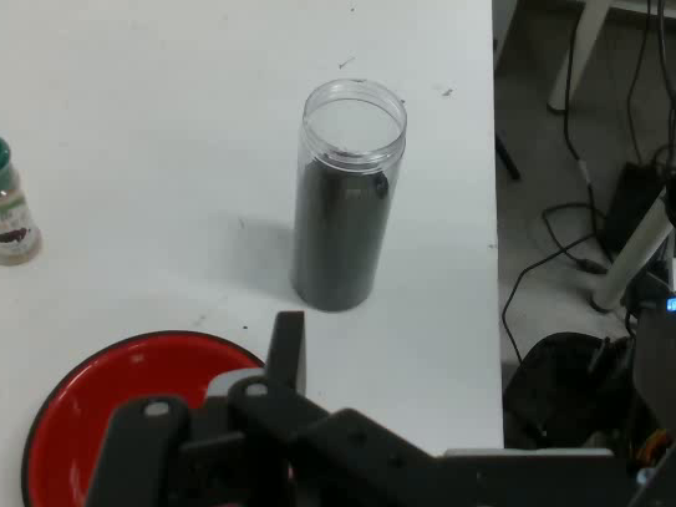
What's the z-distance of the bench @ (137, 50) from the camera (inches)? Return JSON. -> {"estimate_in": 27.7}
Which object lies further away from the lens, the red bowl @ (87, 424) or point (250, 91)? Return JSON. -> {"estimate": "point (250, 91)"}
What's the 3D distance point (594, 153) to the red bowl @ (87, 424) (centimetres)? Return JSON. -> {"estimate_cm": 117.9}
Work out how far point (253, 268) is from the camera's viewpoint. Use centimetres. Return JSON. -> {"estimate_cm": 58.1}
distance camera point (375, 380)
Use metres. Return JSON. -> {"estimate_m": 0.535}
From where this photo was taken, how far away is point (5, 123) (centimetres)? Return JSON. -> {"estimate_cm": 64.4}
